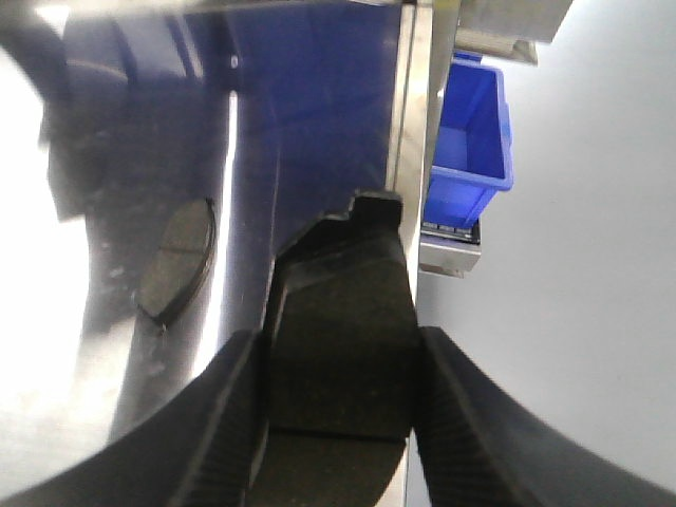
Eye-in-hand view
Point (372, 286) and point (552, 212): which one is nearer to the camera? Point (372, 286), by the look of it.
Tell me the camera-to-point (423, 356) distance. 11 cm.
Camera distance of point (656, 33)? 210 cm, roughly.
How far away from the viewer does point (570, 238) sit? It's 148 cm away.
